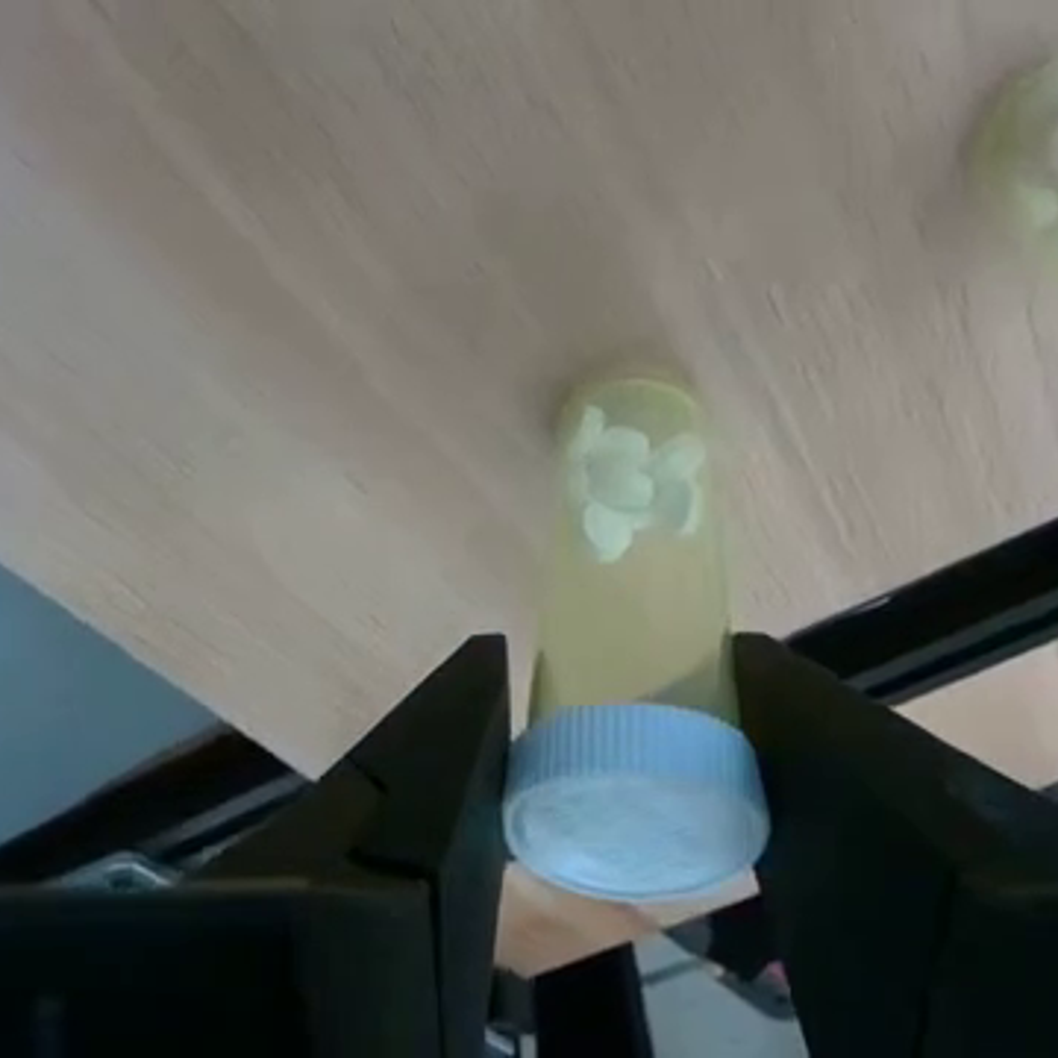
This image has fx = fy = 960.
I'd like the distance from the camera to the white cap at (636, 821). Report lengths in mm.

Roughly 86 mm from the viewpoint.

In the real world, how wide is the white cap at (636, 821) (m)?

About 0.023 m across.

